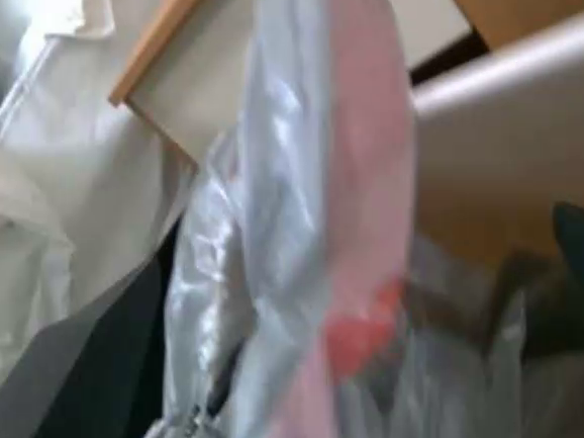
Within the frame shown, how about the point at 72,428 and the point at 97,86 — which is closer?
the point at 72,428

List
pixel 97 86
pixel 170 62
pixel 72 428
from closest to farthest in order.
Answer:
pixel 72 428
pixel 170 62
pixel 97 86

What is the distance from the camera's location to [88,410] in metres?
0.097

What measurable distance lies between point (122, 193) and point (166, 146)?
0.074 meters

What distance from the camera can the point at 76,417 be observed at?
0.093 m

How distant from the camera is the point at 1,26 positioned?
67.6 centimetres

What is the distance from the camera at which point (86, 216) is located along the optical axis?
1.904 ft

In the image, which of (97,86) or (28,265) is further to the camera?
(97,86)

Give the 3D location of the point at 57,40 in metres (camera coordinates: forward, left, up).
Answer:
(0.620, 0.293, 0.168)

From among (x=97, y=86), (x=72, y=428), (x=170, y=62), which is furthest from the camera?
(x=97, y=86)

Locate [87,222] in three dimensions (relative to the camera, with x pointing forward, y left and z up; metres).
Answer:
(0.580, 0.234, -0.001)

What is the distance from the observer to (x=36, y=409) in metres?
0.085

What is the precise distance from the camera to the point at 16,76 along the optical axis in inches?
26.52

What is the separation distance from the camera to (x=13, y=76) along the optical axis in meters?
0.682

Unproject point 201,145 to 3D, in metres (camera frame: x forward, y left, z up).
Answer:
(0.566, 0.102, 0.064)

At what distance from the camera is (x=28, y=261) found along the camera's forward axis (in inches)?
19.63

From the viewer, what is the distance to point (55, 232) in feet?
1.644

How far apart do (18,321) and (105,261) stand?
0.349 feet

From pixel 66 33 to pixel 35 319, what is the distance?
0.896ft

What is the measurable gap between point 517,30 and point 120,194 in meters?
0.466

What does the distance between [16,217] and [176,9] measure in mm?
213

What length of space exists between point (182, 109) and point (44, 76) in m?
0.200
